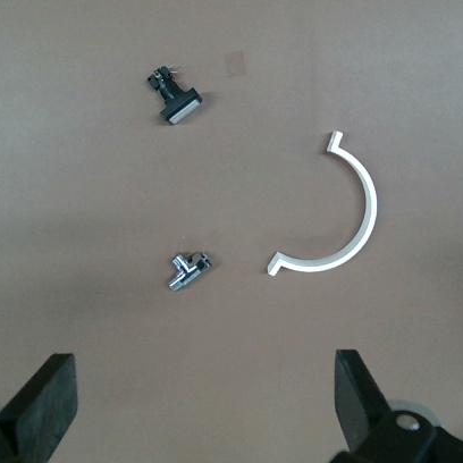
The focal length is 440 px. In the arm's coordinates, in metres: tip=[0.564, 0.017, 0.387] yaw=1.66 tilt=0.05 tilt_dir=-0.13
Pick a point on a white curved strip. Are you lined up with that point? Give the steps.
White curved strip: at (280, 261)
Where the gripper would land: (230, 202)
Gap right in the picture ≈ 0.062 m
Gap up in the picture ≈ -0.075 m
Picture right, in the arm's axes = (cos(yaw), sin(yaw)) = (cos(1.66), sin(1.66)) = (-0.089, 0.996)
Picture up, in the arm's axes = (-sin(yaw), cos(yaw)) = (-0.996, -0.089)
Move = gap right × picture right + gap up × picture up = 0.062 × (-0.089, 0.996) + (-0.075) × (-0.996, -0.089) = (0.069, 0.068) m
New position = tip + move = (0.564, 0.017) + (0.069, 0.068) = (0.633, 0.085) m
Distance to move = √(0.069² + 0.068²) = 0.097 m
Lined up (within 0.02 m)? 0.097 ≥ 0.02, so no
